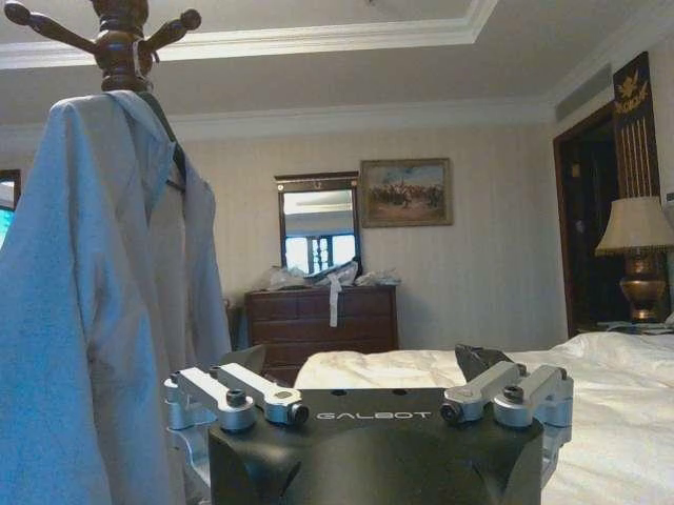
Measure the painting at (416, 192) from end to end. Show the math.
True size ≈ 79.3 cm
Endpoints: (362, 194), (450, 191)
Size in the image = √((450 − 362)² + (194 − 191)²) = 88 px
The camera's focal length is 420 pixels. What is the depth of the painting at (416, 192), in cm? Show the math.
Depth = focal length × true size ÷ size in the image = 420 × 79.3 ÷ 88 = 378.5 cm
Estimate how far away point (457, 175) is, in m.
3.773
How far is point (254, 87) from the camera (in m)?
3.309
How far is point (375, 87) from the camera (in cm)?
342.2
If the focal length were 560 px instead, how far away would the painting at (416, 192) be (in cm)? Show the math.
Depth = focal length × true size ÷ size in the image = 560 × 79.3 ÷ 88 = 504.6 cm
